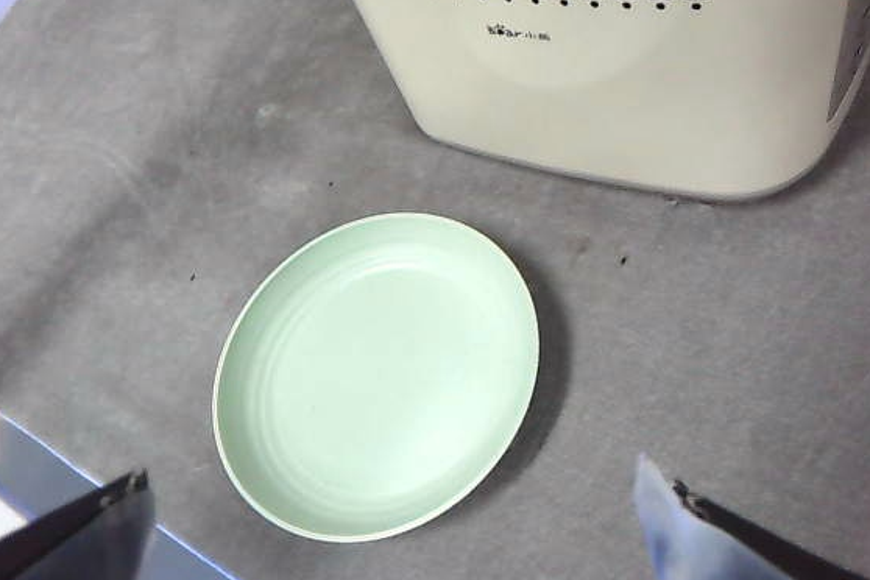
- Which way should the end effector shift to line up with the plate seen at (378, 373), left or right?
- Left
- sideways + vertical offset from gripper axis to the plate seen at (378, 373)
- 1.3 cm to the left, 8.6 cm down
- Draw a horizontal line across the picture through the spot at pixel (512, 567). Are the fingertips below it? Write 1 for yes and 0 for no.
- 0
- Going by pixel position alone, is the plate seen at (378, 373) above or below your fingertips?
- Above
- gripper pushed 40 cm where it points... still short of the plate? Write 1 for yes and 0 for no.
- 0
